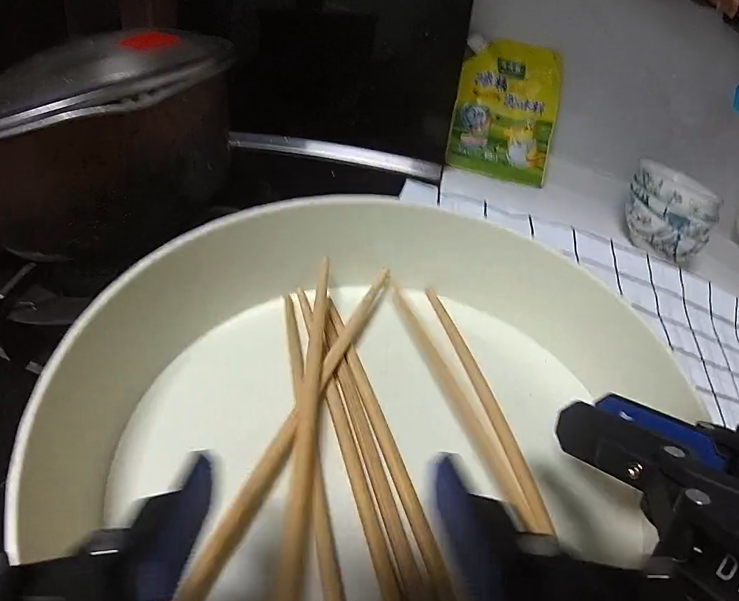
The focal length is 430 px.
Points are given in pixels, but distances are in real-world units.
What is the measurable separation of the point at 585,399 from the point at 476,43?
406 millimetres

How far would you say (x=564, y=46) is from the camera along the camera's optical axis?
0.407 meters

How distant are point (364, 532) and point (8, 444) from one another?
20.6cm

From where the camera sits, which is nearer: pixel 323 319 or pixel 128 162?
pixel 128 162

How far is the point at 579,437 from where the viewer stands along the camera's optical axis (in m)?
0.127

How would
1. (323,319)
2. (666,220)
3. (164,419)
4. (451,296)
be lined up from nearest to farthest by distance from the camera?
(164,419)
(323,319)
(451,296)
(666,220)

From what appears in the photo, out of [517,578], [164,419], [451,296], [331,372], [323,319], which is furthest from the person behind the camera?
[451,296]

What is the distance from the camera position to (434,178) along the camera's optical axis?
0.463m

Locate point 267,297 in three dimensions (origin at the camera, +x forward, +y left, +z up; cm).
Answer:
(23.6, 5.7, 0.2)

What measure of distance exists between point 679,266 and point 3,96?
60.3 cm

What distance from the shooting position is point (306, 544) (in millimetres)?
145

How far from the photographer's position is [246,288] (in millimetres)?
225

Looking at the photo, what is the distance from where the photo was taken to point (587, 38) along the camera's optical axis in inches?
15.41

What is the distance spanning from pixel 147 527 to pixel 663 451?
136 mm

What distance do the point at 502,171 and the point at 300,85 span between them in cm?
25.3

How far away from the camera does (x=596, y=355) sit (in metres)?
0.220

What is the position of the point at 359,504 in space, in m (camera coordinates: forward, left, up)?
(0.158, 0.003, -0.082)

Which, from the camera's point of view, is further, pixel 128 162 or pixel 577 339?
pixel 577 339

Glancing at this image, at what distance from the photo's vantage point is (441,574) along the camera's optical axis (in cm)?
14.0

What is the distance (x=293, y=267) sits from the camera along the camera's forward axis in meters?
0.235

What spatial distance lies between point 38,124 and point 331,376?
0.189 m

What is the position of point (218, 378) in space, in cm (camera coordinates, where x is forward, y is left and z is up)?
(19.8, 7.4, -3.8)

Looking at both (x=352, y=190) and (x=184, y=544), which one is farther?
(x=352, y=190)
